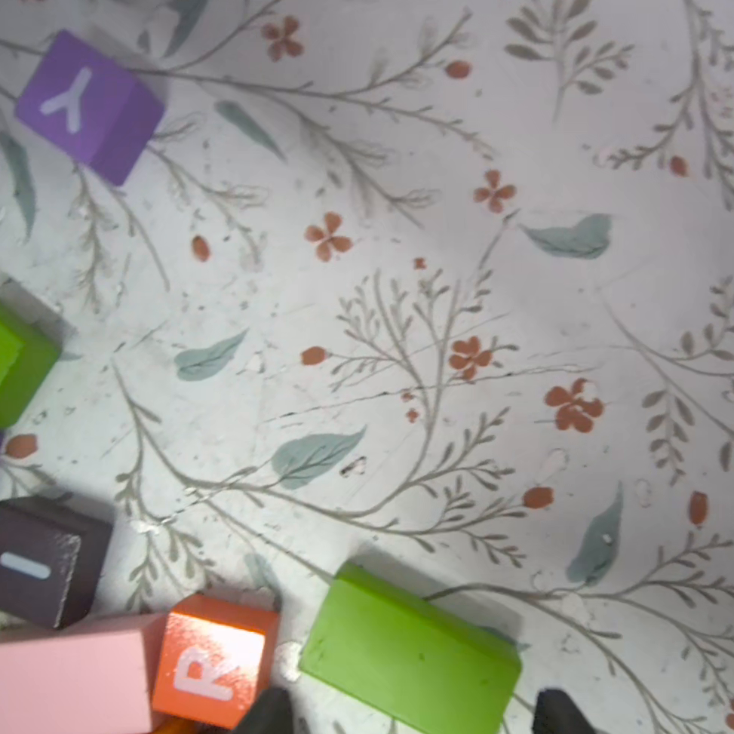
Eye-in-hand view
Is it a move to the right to line the TCP up with the purple block seen at (89, 107)? Reply YES or NO. -> NO.
Homework: given the wrist camera view, must the robot's hand move up or down to point directly at the purple block seen at (89, 107)? -> Up.
Tell me the gap between the fingertips and the green block seen at (426, 666). -> 5.3 cm.
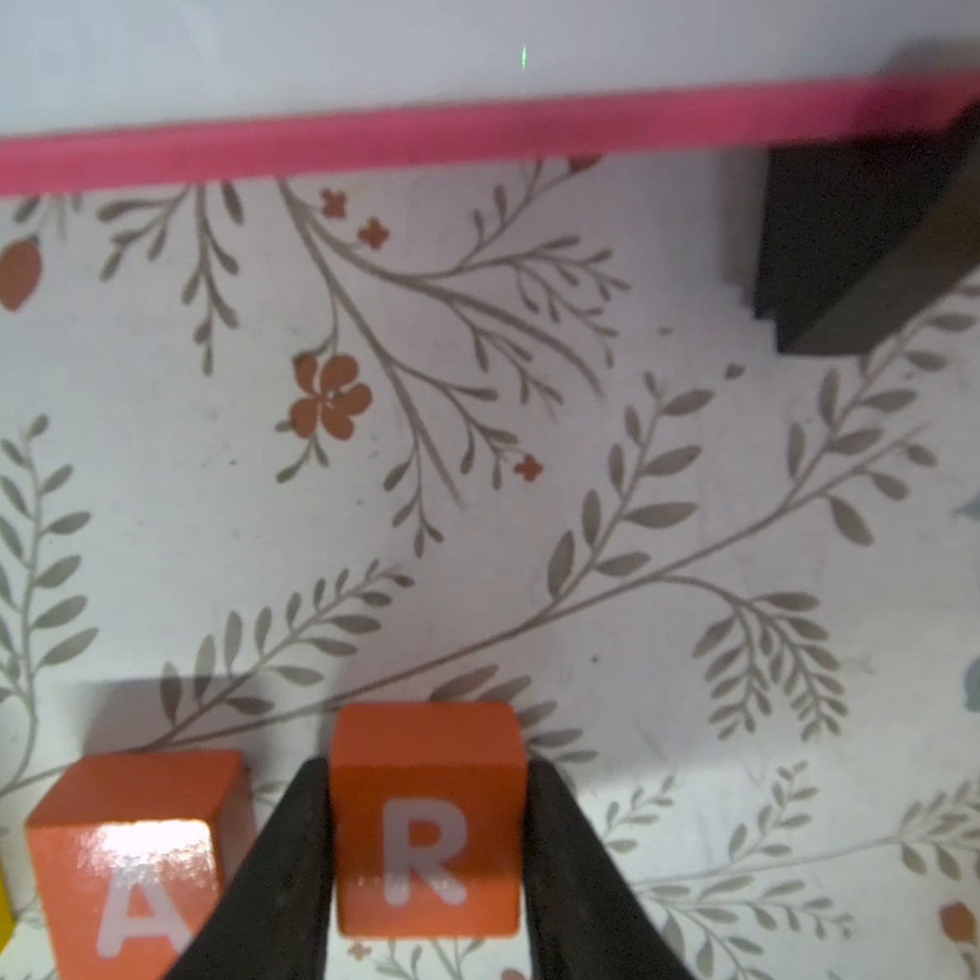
Is it a move to the right to line the TCP up with the cube seen at (141, 825)? Reply YES or NO. -> NO.
Homework: given the wrist camera view, must the robot's hand move up or down to point directly at the block seen at (426, 763)? -> Up.
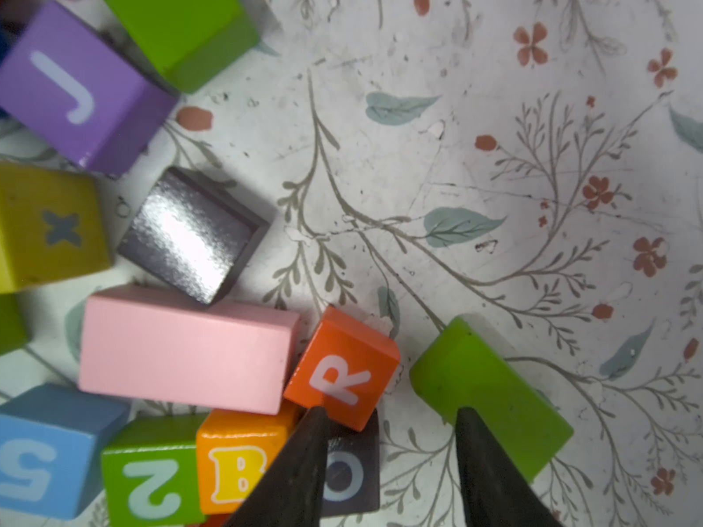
Is it a move to the right to line the TCP up with the green block seen at (150, 456)? Reply YES or NO. -> NO.
Homework: given the wrist camera view, must the robot's hand move up or down to point directly at the cube seen at (65, 84)? -> Up.
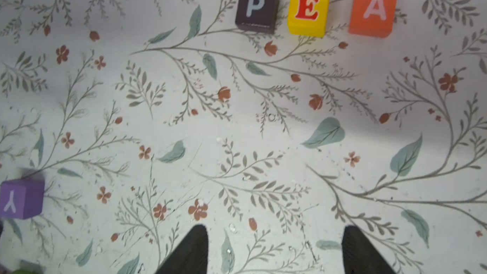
Is it a move to the right to line the TCP up with the purple block seen at (21, 194)? Reply YES or NO. -> NO.
